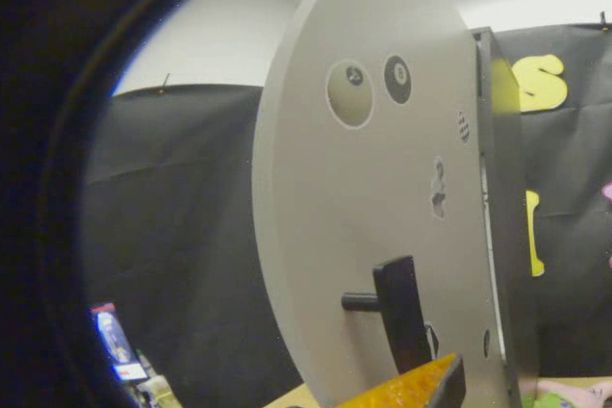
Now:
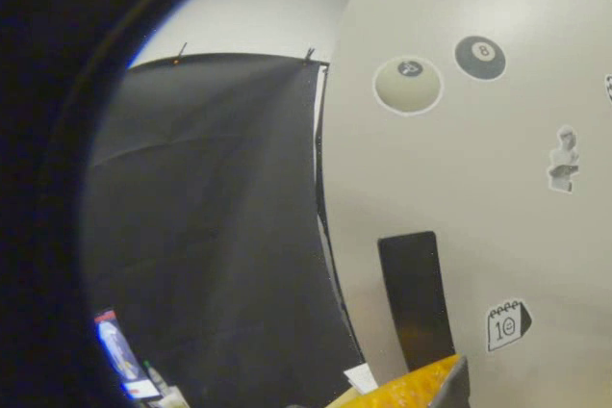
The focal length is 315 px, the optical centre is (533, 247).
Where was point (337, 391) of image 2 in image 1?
[300, 386]
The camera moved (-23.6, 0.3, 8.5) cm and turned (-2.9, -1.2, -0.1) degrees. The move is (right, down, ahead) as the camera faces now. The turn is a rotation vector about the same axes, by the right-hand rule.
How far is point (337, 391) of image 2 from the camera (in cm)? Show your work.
Same point in image 1: (300, 386)
Lens distortion: too large to triangulate
Depth ≈ 93.6 cm
